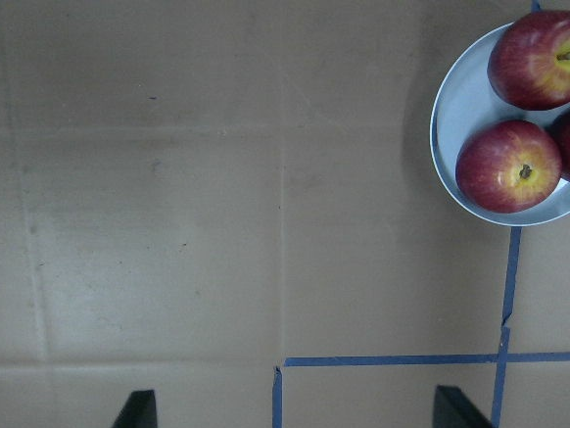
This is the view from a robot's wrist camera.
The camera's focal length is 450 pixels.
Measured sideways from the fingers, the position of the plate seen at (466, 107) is 179 mm to the right.
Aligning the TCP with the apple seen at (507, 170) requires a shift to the right.
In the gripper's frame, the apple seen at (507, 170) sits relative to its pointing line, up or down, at 91 mm up.
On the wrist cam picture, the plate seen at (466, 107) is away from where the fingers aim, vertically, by 152 mm up.
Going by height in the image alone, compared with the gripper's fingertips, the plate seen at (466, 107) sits higher.
